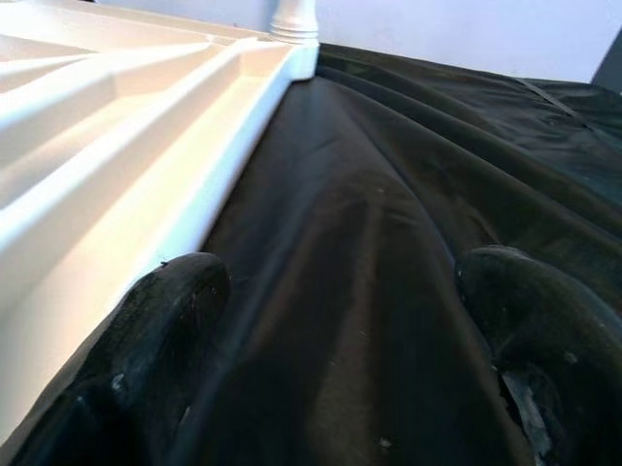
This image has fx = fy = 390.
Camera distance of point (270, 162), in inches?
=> Approximately 9.9 inches.
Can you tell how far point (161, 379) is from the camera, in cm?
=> Approximately 6.4 centimeters.
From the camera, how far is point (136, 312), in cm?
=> Approximately 6.7 centimeters.
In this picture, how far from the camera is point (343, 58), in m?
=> Approximately 0.514 meters.
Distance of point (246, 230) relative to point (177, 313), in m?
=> Approximately 0.117 meters.
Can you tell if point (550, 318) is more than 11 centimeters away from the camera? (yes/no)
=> No.
